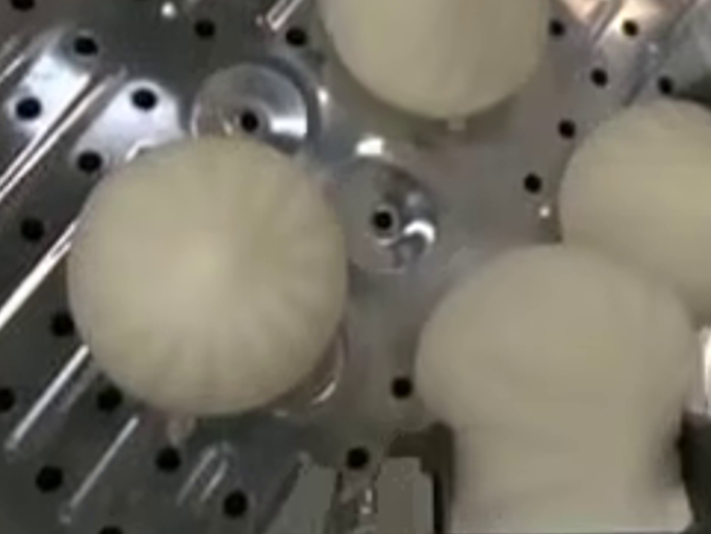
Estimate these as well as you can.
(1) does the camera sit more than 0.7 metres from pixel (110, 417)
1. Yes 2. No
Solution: 2
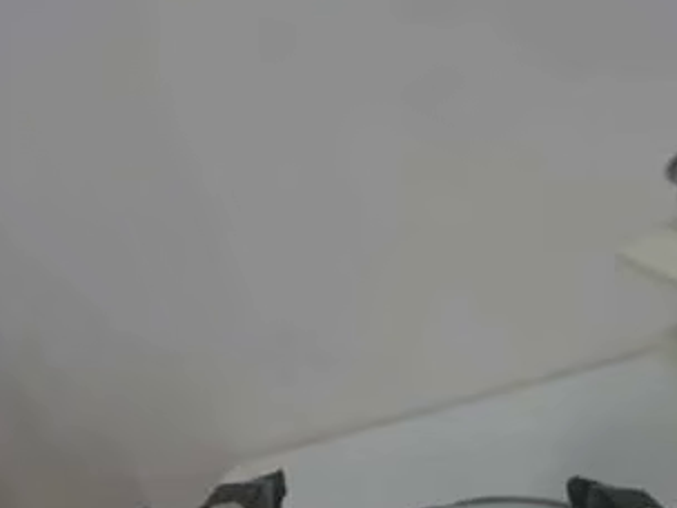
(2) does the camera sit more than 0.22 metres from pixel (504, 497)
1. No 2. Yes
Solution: 2
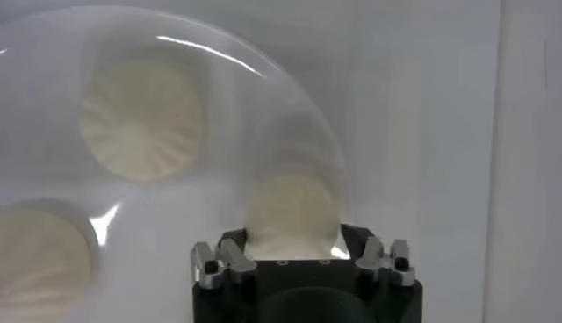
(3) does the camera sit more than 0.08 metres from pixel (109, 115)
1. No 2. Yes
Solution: 2
